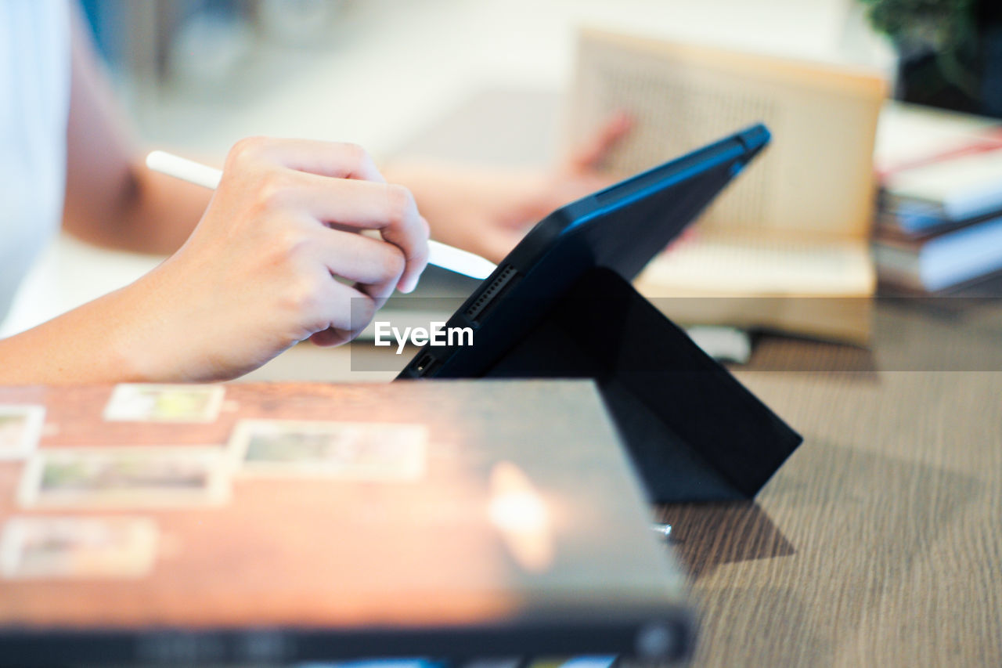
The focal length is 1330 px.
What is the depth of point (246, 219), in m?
0.505
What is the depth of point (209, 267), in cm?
50.9
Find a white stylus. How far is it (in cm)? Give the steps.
Pixel: (213, 181)
Endpoints: (146, 157), (492, 271)
Size in pixels = √((492 - 146)² + (271 - 157)²) = 364 px
Physical size ≈ 15.6 cm
Depth = focal length × physical size / size in pixels = 1330 × 15.6 / 364 = 57.0 cm
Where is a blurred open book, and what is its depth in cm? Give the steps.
Pixel: (766, 202)
Endpoints: (595, 30), (869, 328)
Size in pixels = √((869 - 595)² + (328 - 30)²) = 405 px
Physical size ≈ 26.7 cm
Depth = focal length × physical size / size in pixels = 1330 × 26.7 / 405 = 87.7 cm
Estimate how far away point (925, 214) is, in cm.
87.8
